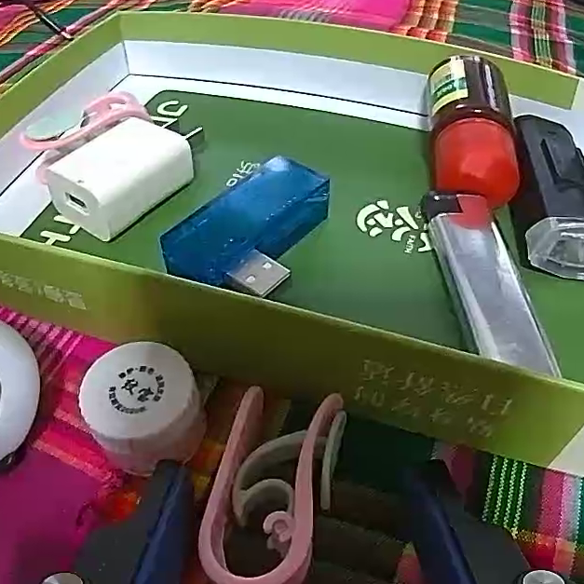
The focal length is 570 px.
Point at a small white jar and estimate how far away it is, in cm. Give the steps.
Location: (141, 401)
Edge pixels: (86, 426), (197, 384)
Size in the image = √((197 − 86)² + (426 − 384)²) = 119 px
Real size ≈ 2.6 cm
Depth = focal length × real size ÷ size in the image = 570 × 2.6 ÷ 119 = 12.5 cm
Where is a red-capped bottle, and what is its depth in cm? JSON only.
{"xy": [473, 126], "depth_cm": 16.9}
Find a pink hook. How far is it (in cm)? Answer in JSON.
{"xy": [276, 524], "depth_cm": 10.6}
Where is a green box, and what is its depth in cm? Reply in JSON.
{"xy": [262, 348], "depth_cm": 12.6}
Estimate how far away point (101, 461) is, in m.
0.131
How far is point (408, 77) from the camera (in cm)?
20.9
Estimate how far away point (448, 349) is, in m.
0.107
